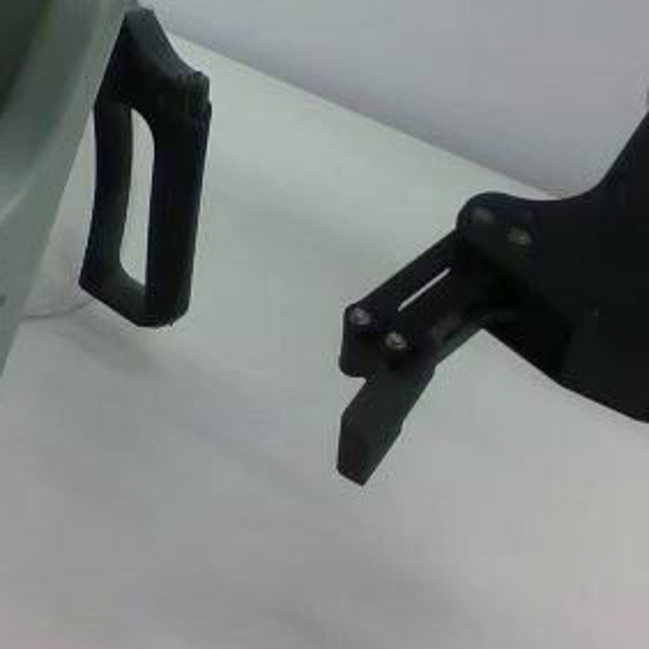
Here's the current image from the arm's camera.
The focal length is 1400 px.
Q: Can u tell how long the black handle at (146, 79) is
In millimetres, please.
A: 102 millimeters
